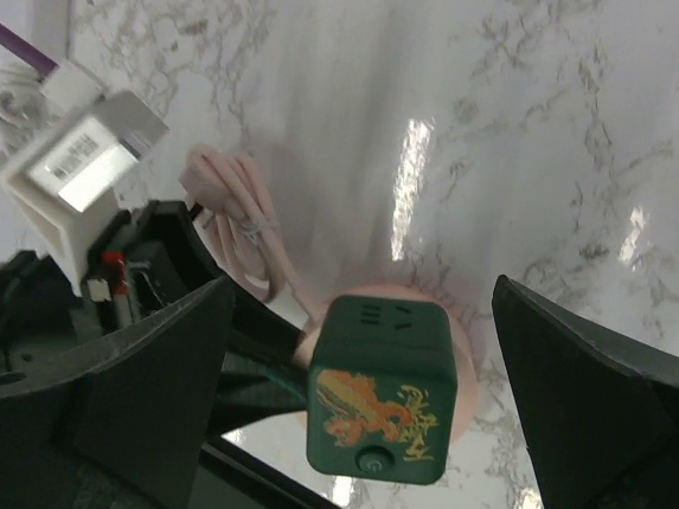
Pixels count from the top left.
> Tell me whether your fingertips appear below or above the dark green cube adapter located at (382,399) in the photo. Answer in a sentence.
In the photo, the fingertips are above the dark green cube adapter located at (382,399).
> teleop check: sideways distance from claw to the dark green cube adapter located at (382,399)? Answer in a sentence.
My estimate is 0.007 m right.
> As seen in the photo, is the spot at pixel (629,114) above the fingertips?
Yes.
